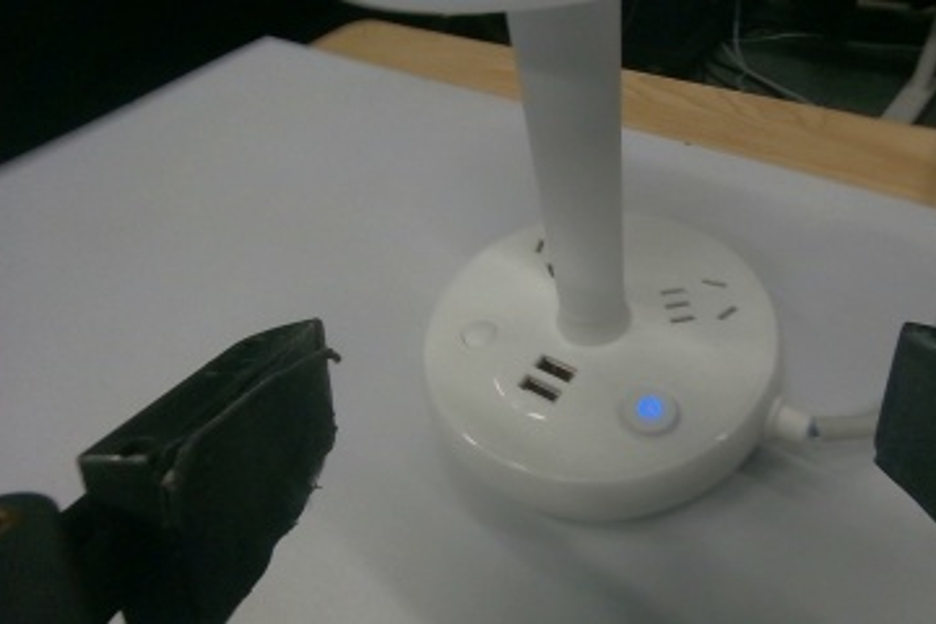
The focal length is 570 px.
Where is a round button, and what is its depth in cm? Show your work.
Pixel: (648, 409)
Opposite edges: (620, 410), (677, 410)
Span in pixels = 677 − 620 = 57 px
Actual span ≈ 1.6 cm
Distance from the camera = focal length × actual span / span in pixels = 570 × 1.6 / 57 = 16.0 cm
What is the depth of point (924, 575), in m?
0.151
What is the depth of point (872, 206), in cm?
25.0
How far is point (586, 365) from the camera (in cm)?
17.4
